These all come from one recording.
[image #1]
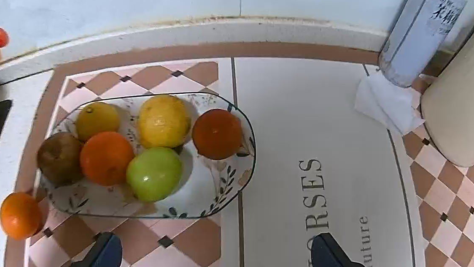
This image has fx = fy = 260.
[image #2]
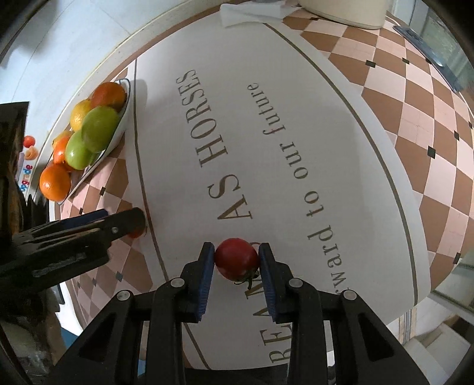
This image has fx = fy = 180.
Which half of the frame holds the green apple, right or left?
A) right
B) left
B
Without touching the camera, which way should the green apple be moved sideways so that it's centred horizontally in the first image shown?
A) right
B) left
A
